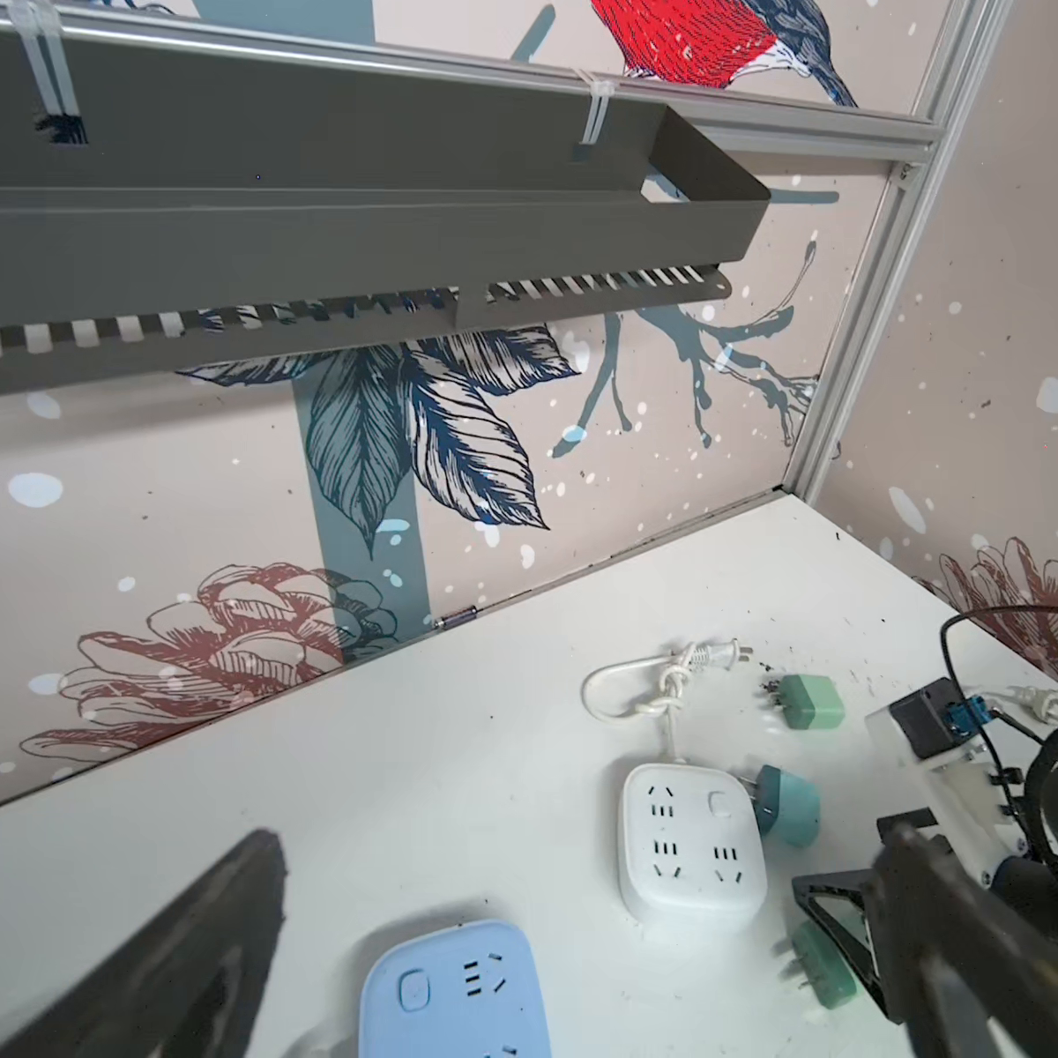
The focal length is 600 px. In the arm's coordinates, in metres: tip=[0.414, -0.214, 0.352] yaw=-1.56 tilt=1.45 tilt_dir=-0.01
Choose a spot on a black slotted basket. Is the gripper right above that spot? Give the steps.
Black slotted basket: pixel (284, 231)
Where the gripper would land: below the image
Gap right in the image ≈ -0.107 m
Gap up in the image ≈ 0.184 m
Image right, in the arm's axes = (cos(yaw), sin(yaw)) = (cos(-1.56), sin(-1.56)) = (0.011, -1.000)
Image up, in the arm's axes = (-sin(yaw), cos(yaw)) = (1.000, 0.011)
Move = gap right * image right + gap up * image up = -0.107 * (0.011, -1.000) + 0.184 * (1.000, 0.011) = (0.183, 0.109) m
Goal = tip + move = (0.414, -0.214) + (0.183, 0.109) = (0.597, -0.105) m
Length of the move = sqrt(0.183^2 + 0.109^2) = 0.213 m
Lined up (within 0.02 m)? 0.213 >= 0.02, so no
